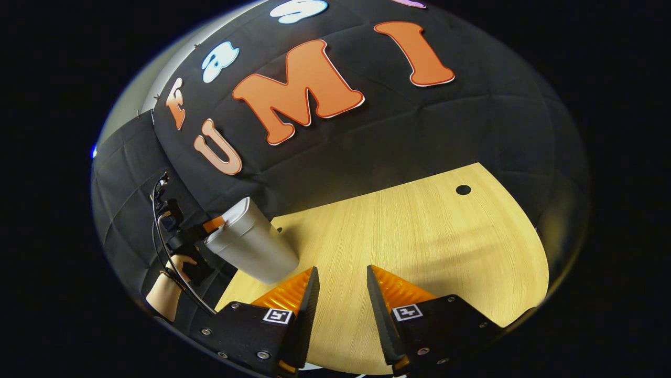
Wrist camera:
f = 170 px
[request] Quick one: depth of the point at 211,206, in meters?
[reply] Roughly 0.800m
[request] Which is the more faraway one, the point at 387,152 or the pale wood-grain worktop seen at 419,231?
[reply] The point at 387,152
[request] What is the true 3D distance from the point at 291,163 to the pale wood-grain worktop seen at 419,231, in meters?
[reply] Roughly 0.504m
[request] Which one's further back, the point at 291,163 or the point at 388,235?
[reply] The point at 291,163
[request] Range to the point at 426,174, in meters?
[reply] Roughly 0.560m
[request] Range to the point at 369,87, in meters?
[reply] Roughly 0.376m
